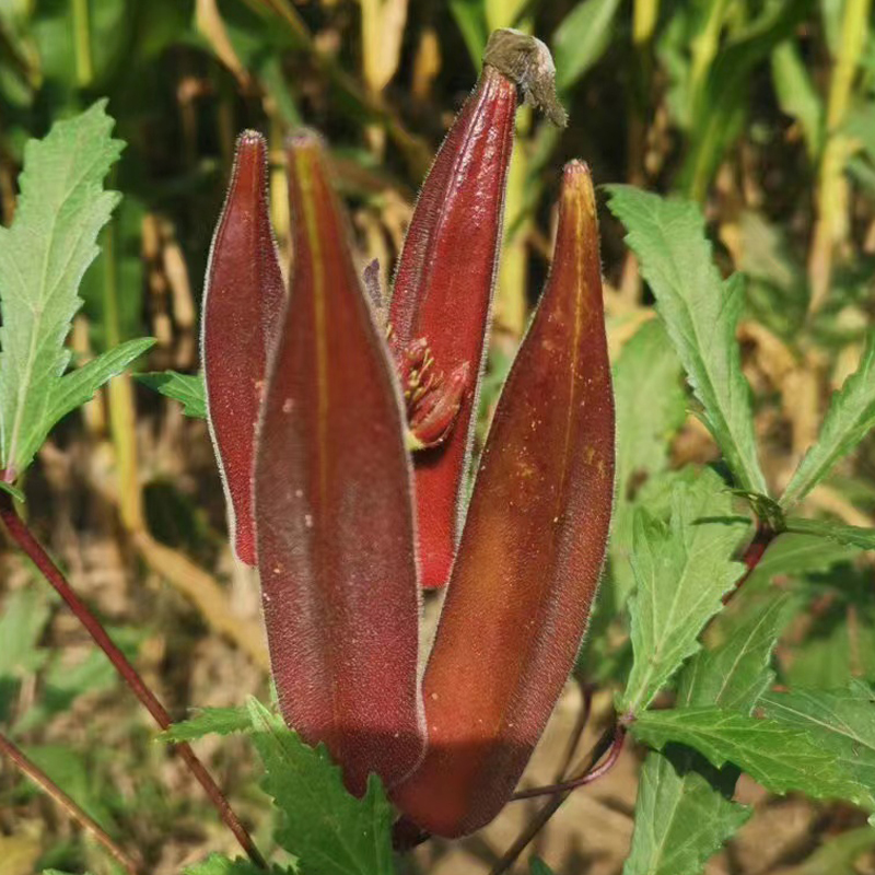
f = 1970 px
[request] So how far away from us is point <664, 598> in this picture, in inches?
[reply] Point <664, 598> has a depth from the camera of 15.0 inches.
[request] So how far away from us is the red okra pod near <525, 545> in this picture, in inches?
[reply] The red okra pod near <525, 545> has a depth from the camera of 13.4 inches.
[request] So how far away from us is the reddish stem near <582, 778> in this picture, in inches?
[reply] The reddish stem near <582, 778> has a depth from the camera of 14.6 inches.
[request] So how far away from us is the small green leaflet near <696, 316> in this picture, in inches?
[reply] The small green leaflet near <696, 316> has a depth from the camera of 16.5 inches.
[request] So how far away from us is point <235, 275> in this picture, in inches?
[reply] Point <235, 275> has a depth from the camera of 14.1 inches.
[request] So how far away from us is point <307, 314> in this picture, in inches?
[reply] Point <307, 314> has a depth from the camera of 12.1 inches.
